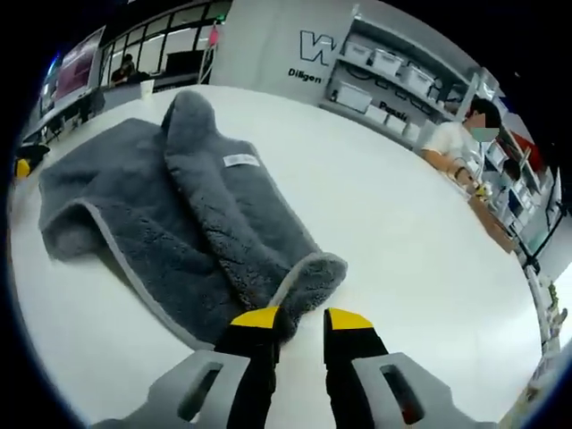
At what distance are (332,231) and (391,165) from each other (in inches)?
15.76

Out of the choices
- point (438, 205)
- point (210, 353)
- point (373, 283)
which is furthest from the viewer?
point (438, 205)

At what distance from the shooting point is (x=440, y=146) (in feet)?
2.628

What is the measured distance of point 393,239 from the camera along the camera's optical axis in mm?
238

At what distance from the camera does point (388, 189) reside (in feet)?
1.153

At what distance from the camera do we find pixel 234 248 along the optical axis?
0.448ft

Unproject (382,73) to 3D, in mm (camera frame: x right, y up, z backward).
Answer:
(871, 1493, -1308)

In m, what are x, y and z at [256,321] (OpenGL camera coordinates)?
(-0.019, -0.049, -0.084)

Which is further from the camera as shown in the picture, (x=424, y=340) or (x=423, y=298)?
(x=423, y=298)

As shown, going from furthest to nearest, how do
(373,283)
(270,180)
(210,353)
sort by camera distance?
(270,180)
(373,283)
(210,353)

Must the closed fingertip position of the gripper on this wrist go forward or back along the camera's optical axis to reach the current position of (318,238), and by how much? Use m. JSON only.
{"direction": "forward", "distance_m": 0.073}

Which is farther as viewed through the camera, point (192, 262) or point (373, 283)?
point (373, 283)

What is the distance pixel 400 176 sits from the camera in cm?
44.9

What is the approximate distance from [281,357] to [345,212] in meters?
0.193

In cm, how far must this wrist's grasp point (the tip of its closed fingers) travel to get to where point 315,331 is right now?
2.9

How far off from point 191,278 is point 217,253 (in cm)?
3.1

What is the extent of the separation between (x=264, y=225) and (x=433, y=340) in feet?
0.749

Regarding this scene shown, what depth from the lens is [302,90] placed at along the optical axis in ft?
6.930

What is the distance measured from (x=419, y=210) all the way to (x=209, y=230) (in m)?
0.388

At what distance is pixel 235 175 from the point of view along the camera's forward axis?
229 millimetres

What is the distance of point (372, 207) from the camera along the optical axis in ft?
0.913

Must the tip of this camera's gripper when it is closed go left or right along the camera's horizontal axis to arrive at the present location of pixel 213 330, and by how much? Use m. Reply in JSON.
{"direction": "left", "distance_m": 0.068}

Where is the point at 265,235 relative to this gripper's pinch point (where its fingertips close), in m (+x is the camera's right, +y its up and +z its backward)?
(-0.039, 0.043, -0.049)

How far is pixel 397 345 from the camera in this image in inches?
5.11

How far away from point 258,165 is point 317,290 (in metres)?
0.194

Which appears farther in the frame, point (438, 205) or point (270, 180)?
point (438, 205)

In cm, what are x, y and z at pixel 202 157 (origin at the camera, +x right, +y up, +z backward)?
(-11.2, 7.8, -19.9)
